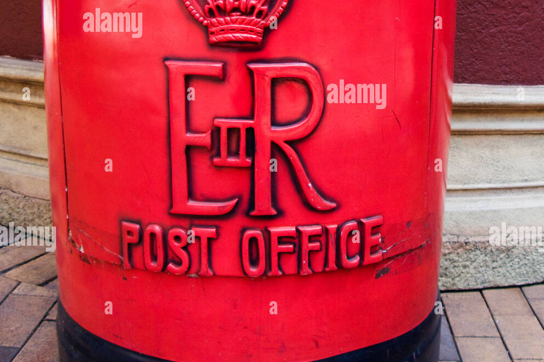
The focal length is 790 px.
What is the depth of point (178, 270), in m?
0.93
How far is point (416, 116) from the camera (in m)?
0.97
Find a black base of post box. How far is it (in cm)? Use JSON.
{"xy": [362, 361], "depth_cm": 98.9}
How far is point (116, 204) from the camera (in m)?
0.94
